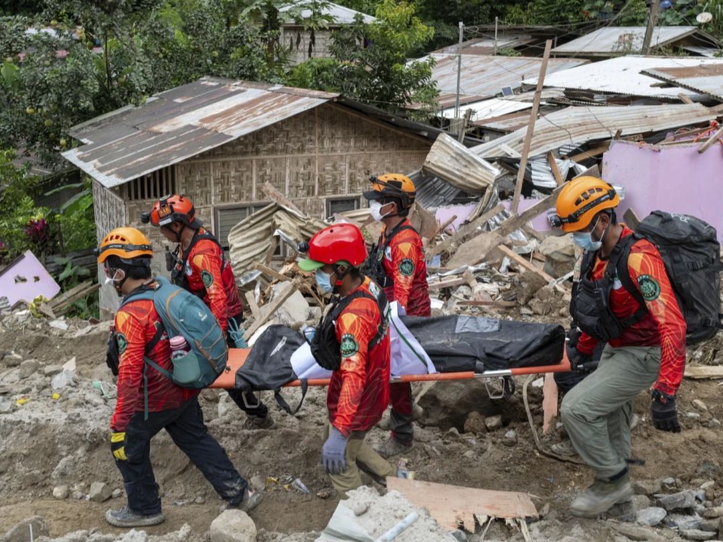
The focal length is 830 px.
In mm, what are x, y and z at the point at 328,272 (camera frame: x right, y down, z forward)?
(-195, 10, 4962)

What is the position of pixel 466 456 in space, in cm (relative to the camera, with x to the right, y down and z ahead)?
(81, 143, 644)

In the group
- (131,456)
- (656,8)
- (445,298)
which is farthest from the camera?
(656,8)

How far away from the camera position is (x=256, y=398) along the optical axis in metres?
6.73

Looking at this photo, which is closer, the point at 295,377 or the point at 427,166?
the point at 295,377

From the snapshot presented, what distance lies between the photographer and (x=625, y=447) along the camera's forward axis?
5558 mm

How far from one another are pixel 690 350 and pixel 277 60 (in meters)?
15.1

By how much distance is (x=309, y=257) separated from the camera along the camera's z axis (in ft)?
16.2

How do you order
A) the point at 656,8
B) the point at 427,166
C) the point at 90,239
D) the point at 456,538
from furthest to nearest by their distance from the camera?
the point at 656,8
the point at 90,239
the point at 427,166
the point at 456,538

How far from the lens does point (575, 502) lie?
526cm

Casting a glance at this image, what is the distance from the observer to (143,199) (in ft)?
44.8

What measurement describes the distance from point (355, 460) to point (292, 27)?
24094mm

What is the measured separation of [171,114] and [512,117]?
894 cm

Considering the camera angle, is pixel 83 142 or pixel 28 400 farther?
pixel 83 142

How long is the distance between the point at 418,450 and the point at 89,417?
8.84 ft

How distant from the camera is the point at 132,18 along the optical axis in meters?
18.1

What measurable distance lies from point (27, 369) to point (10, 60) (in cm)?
1203

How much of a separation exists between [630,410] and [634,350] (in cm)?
64

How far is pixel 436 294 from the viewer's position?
37.6 ft

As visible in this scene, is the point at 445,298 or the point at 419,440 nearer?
the point at 419,440

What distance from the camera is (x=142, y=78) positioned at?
1749cm

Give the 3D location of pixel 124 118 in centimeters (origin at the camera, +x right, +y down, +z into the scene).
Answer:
(-458, -297, 1640)

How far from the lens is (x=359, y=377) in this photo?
489 centimetres
